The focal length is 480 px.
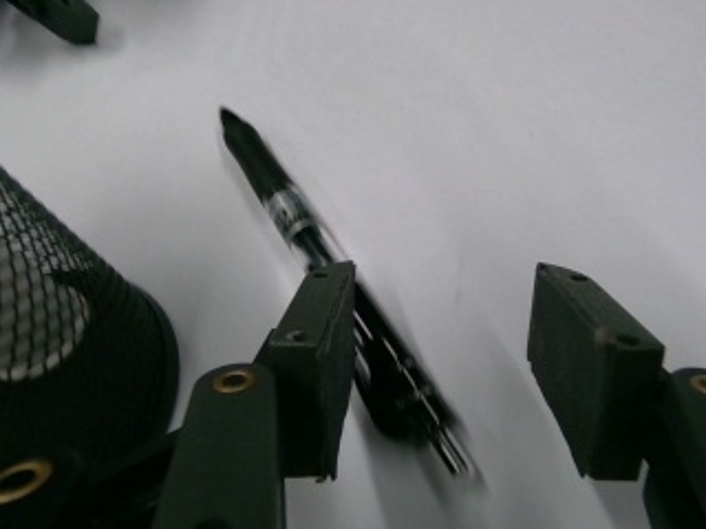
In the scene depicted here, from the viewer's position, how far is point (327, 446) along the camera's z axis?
7.4cm

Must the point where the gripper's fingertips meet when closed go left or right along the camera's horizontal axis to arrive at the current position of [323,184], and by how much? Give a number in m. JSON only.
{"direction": "left", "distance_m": 0.029}

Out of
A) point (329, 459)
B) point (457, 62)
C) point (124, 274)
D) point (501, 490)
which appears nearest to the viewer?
point (329, 459)

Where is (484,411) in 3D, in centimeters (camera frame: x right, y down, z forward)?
(3.1, 3.4, 11.0)

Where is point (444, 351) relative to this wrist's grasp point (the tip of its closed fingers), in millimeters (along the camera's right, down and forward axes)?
(4, 16, 9)

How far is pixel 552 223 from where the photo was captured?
13.5 cm

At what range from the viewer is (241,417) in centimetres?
6.2

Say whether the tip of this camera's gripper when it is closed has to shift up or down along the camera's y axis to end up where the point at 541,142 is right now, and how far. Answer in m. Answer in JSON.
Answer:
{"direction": "up", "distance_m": 0.047}

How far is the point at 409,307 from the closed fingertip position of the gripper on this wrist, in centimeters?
1.9

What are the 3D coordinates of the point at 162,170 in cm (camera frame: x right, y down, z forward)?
(-6.7, -3.3, 17.7)

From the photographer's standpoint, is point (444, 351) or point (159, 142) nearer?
point (444, 351)

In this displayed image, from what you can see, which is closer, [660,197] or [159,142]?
[660,197]

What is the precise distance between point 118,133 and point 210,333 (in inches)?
4.14

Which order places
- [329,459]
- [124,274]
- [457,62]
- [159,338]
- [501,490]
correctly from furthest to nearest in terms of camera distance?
[457,62] > [124,274] > [159,338] > [501,490] > [329,459]

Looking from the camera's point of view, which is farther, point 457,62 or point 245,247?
point 457,62

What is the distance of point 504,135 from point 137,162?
132 mm

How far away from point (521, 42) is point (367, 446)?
16.1 centimetres

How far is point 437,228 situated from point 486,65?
81mm

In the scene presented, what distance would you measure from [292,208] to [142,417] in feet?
0.233

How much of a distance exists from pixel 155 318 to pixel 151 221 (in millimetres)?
43

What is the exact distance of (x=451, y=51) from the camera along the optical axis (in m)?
0.188

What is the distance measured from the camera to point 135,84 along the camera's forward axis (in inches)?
8.33

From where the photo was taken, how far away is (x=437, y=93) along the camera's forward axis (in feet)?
0.574

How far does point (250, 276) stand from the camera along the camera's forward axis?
0.472 ft

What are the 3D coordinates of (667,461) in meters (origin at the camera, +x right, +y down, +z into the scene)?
(0.042, 0.026, 0.060)

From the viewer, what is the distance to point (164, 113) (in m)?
0.197

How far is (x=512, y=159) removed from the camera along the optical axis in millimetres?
151
